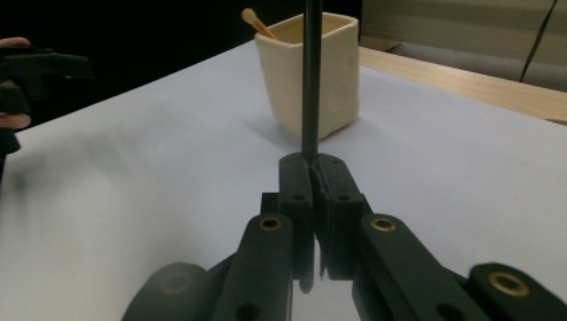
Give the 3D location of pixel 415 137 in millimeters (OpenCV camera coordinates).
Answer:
(136, -24, 296)

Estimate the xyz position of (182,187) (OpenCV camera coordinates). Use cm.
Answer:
(-10.4, 2.8, 30.2)

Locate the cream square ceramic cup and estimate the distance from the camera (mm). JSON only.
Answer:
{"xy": [338, 79], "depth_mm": 282}

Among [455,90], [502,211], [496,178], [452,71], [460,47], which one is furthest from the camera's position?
[460,47]

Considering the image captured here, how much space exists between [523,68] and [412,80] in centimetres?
117.0

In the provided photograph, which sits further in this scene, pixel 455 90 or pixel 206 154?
pixel 455 90

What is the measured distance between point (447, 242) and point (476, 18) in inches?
52.39

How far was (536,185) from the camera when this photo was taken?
8.91 inches

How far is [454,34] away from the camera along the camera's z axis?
4.122ft

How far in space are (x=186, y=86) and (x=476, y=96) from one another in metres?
0.442

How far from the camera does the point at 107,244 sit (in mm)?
261

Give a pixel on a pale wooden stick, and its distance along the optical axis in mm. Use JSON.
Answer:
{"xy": [258, 23], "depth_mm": 288}

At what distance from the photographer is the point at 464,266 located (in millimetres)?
190

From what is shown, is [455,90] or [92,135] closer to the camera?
[455,90]

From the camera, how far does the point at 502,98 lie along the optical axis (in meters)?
0.349

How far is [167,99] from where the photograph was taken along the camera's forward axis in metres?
0.481

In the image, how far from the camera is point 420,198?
237 millimetres

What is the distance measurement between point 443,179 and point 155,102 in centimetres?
43.4

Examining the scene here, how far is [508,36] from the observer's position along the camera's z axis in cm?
111.6
